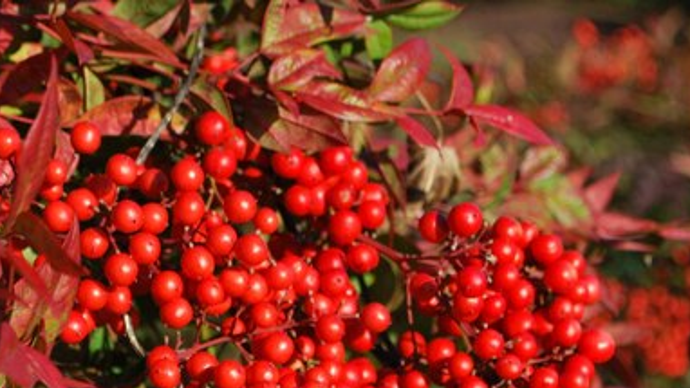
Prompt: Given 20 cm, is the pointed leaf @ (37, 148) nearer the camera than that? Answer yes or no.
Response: No

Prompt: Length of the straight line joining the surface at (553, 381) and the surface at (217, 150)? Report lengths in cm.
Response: Approximately 11 cm

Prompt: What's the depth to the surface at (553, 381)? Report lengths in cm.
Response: Approximately 49 cm

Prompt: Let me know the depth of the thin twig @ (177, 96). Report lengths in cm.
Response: Approximately 49 cm

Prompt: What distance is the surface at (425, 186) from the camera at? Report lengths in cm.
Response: Approximately 55 cm

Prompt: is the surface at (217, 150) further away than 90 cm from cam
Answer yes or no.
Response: No

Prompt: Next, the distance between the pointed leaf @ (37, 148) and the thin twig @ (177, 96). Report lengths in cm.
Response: Approximately 9 cm

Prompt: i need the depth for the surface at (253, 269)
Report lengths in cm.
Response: Approximately 48 cm

